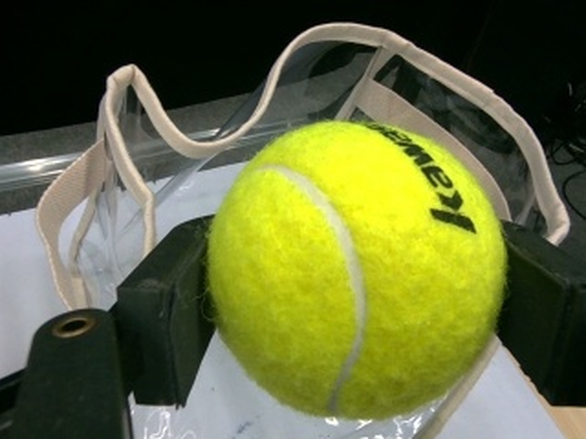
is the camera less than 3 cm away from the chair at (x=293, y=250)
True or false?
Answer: No chair in view
